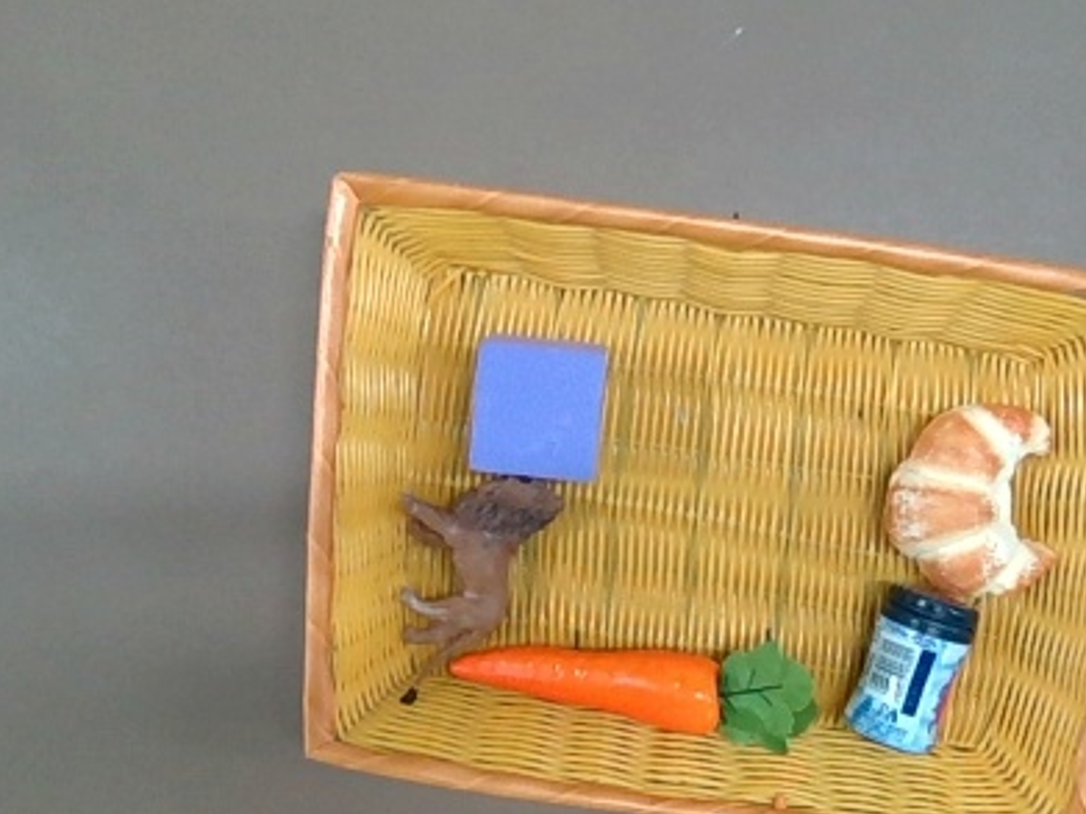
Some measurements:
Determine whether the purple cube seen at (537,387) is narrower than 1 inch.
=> No
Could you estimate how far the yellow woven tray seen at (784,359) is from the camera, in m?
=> Around 0.554 metres.
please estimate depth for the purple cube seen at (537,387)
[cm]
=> Roughly 49.7 centimetres from the viewpoint.
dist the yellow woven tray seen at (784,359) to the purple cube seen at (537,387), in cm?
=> That's roughly 13.5 centimetres.
